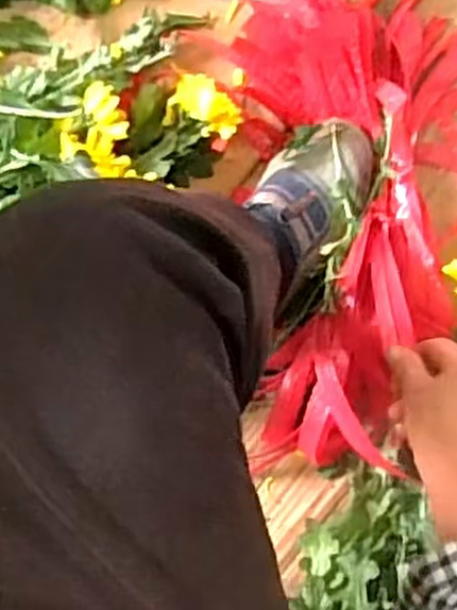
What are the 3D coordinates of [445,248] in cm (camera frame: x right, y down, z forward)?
(19.7, -5.0, 72.5)

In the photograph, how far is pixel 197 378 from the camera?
25.5cm

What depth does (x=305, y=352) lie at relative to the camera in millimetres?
659

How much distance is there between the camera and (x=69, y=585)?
0.230 meters

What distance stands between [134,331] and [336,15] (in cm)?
50.0

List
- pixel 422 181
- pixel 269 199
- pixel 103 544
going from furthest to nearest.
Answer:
pixel 422 181 > pixel 269 199 > pixel 103 544

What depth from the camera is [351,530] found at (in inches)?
25.97

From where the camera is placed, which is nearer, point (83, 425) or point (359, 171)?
point (83, 425)

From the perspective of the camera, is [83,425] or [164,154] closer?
[83,425]

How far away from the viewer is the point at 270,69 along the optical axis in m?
0.717

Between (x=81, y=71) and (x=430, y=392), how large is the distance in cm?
37.4

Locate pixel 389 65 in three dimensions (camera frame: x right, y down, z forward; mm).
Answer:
(142, -209, 723)

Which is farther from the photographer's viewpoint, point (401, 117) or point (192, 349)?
point (401, 117)

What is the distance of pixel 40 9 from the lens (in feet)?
2.371

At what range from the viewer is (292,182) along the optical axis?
68.3 cm

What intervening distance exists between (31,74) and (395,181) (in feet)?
1.050

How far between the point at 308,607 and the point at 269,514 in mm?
88

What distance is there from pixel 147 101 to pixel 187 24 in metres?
0.082

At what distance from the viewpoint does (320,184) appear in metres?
0.684

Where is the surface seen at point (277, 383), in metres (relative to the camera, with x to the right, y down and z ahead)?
(0.043, 0.068, 0.683)

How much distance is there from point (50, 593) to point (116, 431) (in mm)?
53

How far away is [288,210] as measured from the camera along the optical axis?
0.659 meters

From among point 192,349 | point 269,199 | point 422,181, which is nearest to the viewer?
point 192,349
